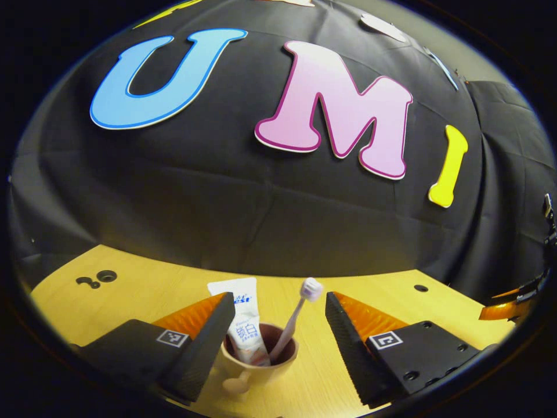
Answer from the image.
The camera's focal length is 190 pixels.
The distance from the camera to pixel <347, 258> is 0.433 meters.
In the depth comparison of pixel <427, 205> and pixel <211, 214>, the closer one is pixel <211, 214>.
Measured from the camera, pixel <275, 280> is 0.411 meters away.
